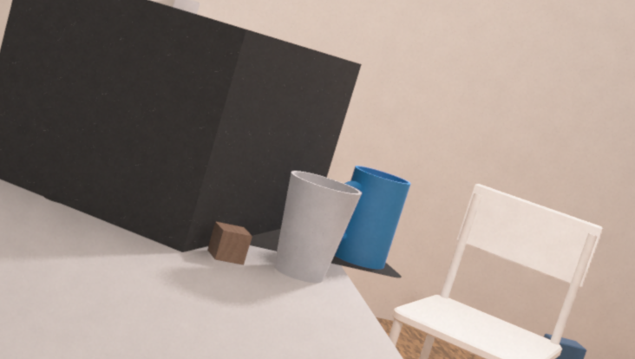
(1) For this image, is the mug near (373, 218) less than 500 mm away from the camera? Return a boolean.
Solution: false
(2) Tell me the distance from the camera to the block near (229, 243). Answer in a sentence.
Solution: The camera is 877 mm from the block near (229, 243).
(3) what is distance of pixel (11, 138) to the camera
Answer in a sentence.
Solution: The camera is 924 mm from pixel (11, 138).
(4) What is the distance between the camera and the cup near (313, 225)? Tell me briefly.
Solution: 881 mm.
(5) distance from camera to pixel (150, 33)? Tell me briefly.
Solution: About 867 mm from the camera.
(6) Looking at this photo, what's the depth of pixel (94, 342)? Tell me briefly.
Solution: Roughly 585 mm.
(7) Need the farther of pixel (67, 293) and pixel (70, 174) from the camera. Answer in a sentence.
Solution: Pixel (70, 174) is the more distant one.
